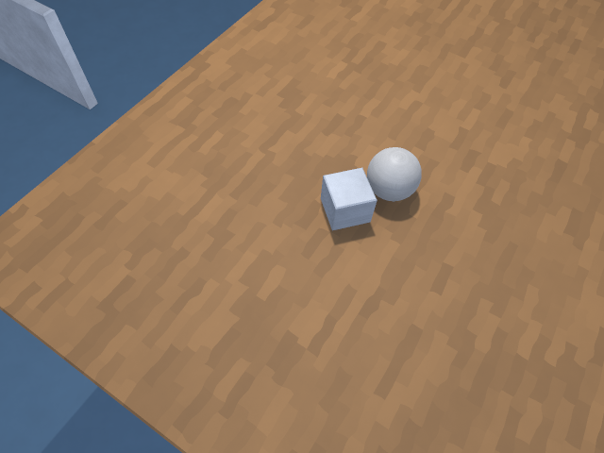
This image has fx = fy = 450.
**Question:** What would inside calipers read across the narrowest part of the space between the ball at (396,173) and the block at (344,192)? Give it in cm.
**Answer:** 0.6

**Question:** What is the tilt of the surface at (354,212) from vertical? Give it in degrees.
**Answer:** 0

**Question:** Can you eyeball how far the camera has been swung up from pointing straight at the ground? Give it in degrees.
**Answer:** 32

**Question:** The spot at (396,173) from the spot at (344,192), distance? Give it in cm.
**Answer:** 5.6

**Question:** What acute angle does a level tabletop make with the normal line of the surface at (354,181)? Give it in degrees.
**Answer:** 90

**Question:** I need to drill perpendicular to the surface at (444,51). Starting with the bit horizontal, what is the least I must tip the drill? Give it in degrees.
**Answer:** 90

